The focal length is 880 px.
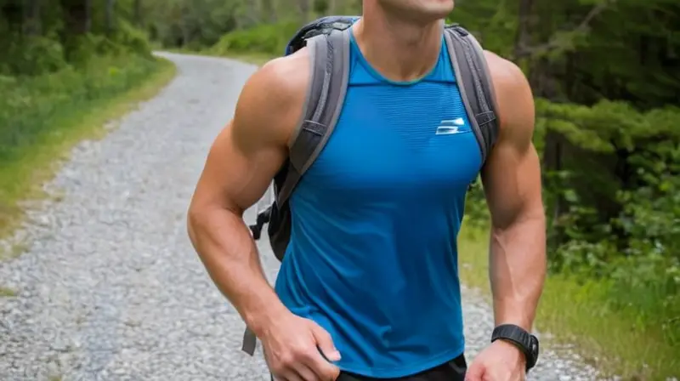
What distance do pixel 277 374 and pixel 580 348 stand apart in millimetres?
3803

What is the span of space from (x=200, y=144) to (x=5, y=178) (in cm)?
388

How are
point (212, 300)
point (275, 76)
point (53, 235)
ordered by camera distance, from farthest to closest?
1. point (53, 235)
2. point (212, 300)
3. point (275, 76)

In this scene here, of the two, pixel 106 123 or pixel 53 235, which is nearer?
pixel 53 235

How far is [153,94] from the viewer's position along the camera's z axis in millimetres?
18000

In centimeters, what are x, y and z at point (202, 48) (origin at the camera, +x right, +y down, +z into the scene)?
(-809, -834, 5172)

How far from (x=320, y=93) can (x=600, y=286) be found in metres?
5.31

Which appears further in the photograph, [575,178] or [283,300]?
[575,178]

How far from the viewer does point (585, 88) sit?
393 inches

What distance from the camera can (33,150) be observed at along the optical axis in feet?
33.1

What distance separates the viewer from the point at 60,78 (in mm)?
16797

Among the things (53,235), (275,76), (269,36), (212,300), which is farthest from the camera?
(269,36)

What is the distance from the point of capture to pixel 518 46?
8562mm

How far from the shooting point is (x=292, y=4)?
51125 mm

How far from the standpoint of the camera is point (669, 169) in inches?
334

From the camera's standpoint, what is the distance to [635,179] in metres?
9.95

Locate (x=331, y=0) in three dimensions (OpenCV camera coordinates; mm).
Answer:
(-437, -9301, 42969)

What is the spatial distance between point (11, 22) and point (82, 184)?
14171 mm

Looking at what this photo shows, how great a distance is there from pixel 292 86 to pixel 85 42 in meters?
23.0

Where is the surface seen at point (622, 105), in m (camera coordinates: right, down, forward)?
(2.59, -0.78, 8.05)

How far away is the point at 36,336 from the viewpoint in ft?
16.8

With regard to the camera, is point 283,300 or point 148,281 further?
point 148,281

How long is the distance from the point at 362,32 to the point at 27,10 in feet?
68.1
